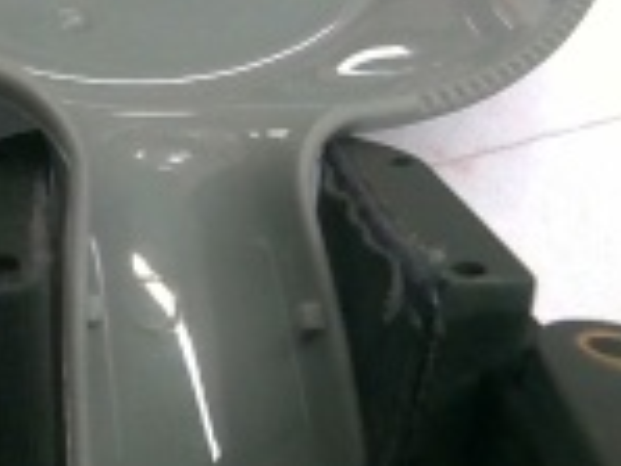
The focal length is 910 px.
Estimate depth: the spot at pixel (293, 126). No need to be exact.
11 cm

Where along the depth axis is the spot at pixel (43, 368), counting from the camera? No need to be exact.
8 cm

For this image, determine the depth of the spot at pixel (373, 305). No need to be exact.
9 cm

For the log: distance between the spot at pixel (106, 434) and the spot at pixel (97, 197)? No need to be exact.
3 cm

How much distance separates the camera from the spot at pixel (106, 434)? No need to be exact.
8 cm

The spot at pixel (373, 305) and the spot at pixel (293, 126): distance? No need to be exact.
3 cm

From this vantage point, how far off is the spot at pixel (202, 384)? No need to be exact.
9 cm

